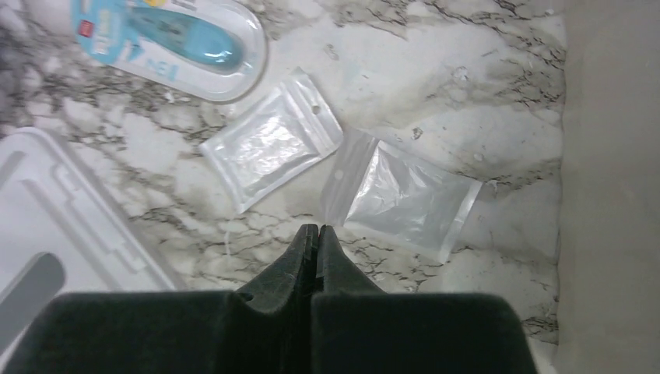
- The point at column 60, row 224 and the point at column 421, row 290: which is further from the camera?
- The point at column 60, row 224
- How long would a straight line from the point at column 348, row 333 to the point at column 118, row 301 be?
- 23 millimeters
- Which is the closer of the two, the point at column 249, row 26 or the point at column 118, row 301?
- The point at column 118, row 301
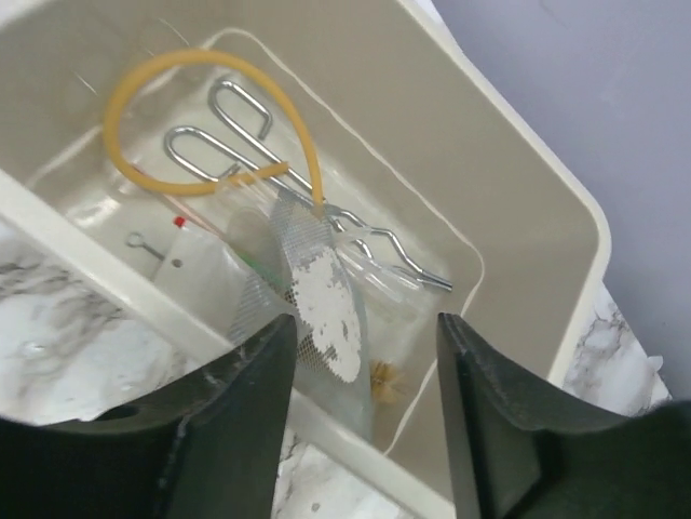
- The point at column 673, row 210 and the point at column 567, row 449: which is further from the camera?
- The point at column 673, row 210
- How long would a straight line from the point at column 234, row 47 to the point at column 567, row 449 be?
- 332 millimeters
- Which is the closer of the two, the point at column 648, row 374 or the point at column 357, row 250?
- The point at column 357, row 250
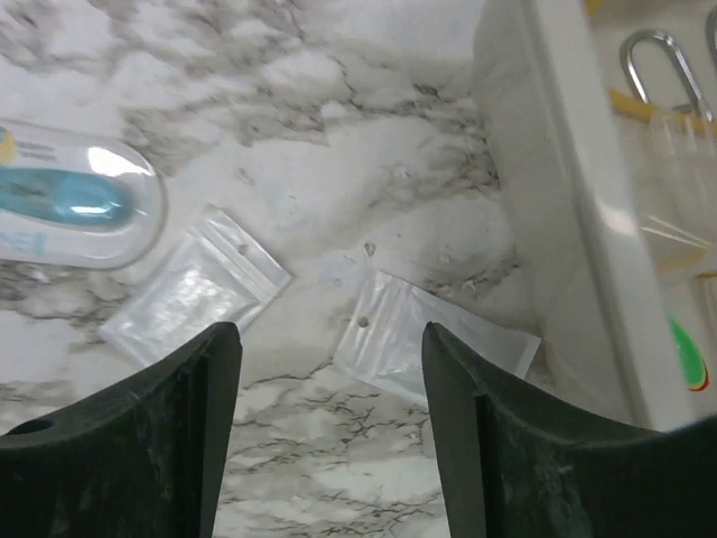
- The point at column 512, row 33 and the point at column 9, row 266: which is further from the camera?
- The point at column 9, row 266
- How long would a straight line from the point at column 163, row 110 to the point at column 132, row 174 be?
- 39 millimeters
